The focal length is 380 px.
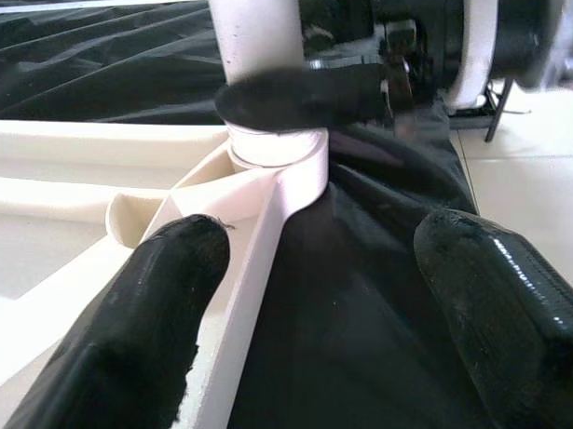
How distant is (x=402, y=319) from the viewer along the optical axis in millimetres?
195

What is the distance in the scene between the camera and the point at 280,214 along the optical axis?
0.764 feet

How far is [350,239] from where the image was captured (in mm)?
233

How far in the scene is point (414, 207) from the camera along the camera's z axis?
0.23m

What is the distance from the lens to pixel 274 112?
0.525 feet

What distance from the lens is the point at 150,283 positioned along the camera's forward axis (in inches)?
2.65

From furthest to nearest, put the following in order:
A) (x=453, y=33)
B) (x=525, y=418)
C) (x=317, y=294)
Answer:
1. (x=317, y=294)
2. (x=453, y=33)
3. (x=525, y=418)

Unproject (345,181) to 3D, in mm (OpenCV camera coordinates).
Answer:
(41, -22, 258)

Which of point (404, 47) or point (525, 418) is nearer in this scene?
point (525, 418)

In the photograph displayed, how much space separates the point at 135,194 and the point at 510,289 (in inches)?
7.93

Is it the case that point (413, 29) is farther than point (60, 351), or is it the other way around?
point (413, 29)

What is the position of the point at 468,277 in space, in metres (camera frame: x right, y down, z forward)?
(0.036, 0.013, 0.075)

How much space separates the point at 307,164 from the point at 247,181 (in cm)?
3.6

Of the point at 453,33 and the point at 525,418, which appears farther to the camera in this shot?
the point at 453,33

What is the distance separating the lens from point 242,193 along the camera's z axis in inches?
8.61

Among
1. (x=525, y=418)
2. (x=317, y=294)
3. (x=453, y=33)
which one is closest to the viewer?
(x=525, y=418)

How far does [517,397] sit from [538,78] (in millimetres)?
123

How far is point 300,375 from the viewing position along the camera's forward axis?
7.36 inches

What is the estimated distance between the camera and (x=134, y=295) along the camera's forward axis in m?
0.07

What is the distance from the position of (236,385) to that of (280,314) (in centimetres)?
4.6

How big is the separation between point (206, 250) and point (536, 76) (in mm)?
135

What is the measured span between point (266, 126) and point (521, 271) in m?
0.12

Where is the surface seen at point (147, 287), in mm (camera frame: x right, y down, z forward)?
(-24, 13, 67)
